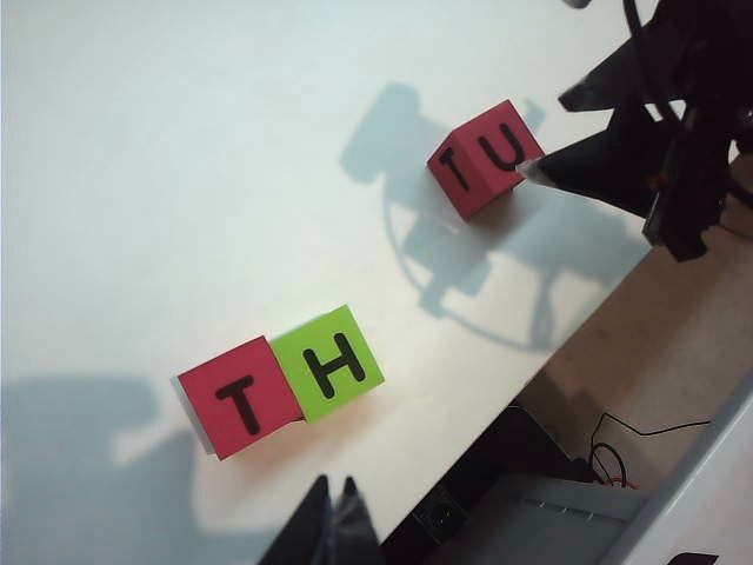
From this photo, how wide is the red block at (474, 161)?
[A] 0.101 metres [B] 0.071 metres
[B]

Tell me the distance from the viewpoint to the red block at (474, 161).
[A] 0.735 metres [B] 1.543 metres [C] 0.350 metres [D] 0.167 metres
[C]

